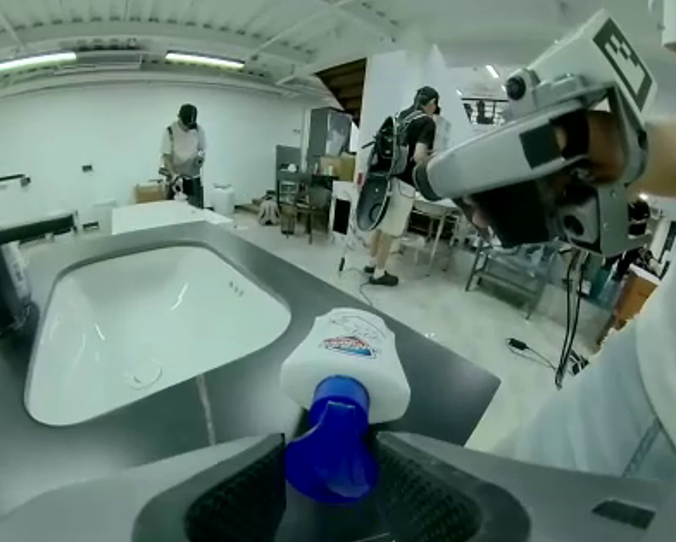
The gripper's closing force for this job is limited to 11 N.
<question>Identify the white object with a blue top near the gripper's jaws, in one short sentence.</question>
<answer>It is a white plastic bottle with a blue cap.</answer>
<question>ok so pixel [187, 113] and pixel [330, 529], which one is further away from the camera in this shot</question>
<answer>pixel [187, 113]</answer>
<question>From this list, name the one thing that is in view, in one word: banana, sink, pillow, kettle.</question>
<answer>Sink</answer>
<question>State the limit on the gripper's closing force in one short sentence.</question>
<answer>The closing force is limited to 11 N.</answer>
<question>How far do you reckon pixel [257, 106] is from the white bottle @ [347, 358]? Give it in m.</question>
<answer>6.10</answer>
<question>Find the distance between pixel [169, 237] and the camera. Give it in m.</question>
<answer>0.57</answer>
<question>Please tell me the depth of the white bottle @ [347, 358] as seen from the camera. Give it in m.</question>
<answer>0.12</answer>
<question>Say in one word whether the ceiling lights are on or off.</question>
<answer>On</answer>
